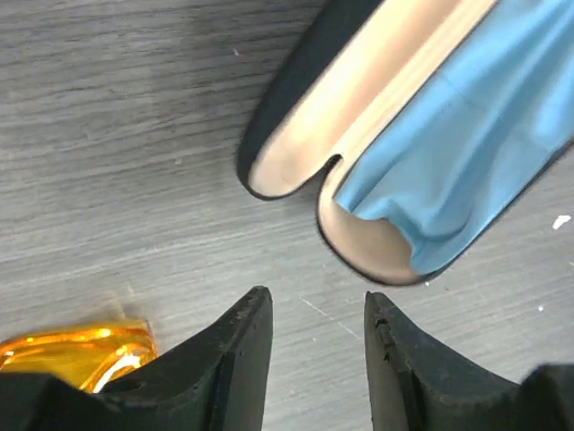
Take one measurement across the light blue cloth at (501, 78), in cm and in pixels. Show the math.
Physical size ≈ 4.8 cm
Edge pixels: (463, 41), (566, 141)
Apparent size = √((566 - 463)² + (141 - 41)²) = 144 px
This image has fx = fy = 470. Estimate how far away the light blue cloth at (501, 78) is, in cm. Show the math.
Distance = focal length · physical size / apparent size = 470 · 4.8 / 144 = 15.7 cm
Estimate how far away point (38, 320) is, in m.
0.18
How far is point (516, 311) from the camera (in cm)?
28.2
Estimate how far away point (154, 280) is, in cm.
18.7
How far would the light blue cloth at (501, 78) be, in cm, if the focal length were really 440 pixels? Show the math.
Distance = focal length · physical size / apparent size = 440 · 4.8 / 144 = 14.7 cm
